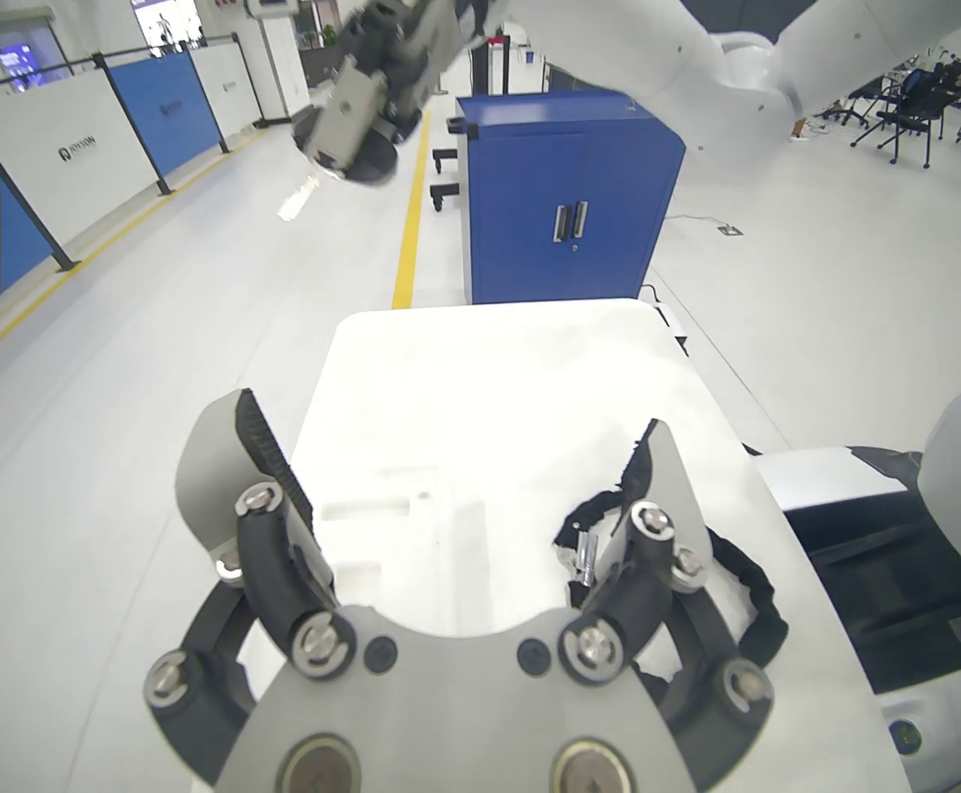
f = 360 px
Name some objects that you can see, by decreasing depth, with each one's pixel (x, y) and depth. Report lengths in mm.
white barrier panel: [280, 38]; 4327 mm
white barrier panel: [224, 80]; 4070 mm
blue barrier panel: [164, 97]; 3221 mm
blue metal cabinet: [564, 196]; 1056 mm
small metal cylinder: [585, 558]; 346 mm
black fabric strap: [765, 636]; 298 mm

